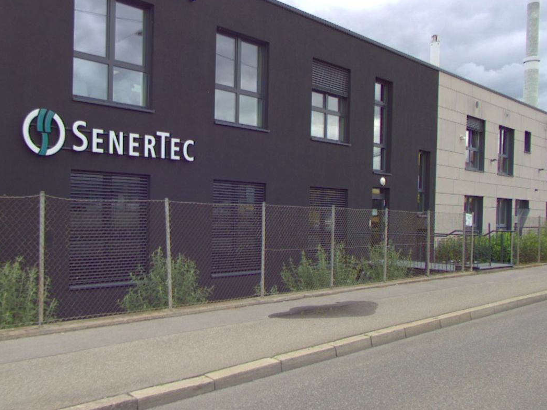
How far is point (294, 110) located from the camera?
15.6 meters

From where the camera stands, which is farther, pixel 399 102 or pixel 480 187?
pixel 480 187

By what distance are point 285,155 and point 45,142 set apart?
7.37 meters

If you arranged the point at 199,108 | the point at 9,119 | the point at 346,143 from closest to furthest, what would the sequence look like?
the point at 9,119 < the point at 199,108 < the point at 346,143

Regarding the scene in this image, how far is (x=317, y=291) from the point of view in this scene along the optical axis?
32.1ft

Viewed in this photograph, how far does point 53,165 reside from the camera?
32.6 feet

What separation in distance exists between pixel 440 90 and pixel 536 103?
10.9 metres

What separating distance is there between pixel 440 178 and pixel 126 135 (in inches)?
591

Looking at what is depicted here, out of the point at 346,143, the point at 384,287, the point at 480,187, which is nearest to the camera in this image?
the point at 384,287

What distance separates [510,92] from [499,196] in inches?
195

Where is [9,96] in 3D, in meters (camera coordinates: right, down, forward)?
(-5.00, -2.00, 9.24)

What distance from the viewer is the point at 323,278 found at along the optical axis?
455 inches

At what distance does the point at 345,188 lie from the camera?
58.6ft

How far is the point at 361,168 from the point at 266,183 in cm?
465

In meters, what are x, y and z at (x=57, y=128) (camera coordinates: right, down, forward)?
(-4.36, -1.51, 9.98)

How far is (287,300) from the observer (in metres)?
8.95

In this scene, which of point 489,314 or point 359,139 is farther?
point 359,139

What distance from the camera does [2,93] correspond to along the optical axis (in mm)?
9172

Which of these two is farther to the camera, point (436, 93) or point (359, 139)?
point (436, 93)

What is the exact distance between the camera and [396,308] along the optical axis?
884cm

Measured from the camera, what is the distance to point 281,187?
1528 centimetres

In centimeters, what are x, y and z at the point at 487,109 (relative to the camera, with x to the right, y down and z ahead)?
(951, -417, 2578)

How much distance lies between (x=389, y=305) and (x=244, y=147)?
6570mm
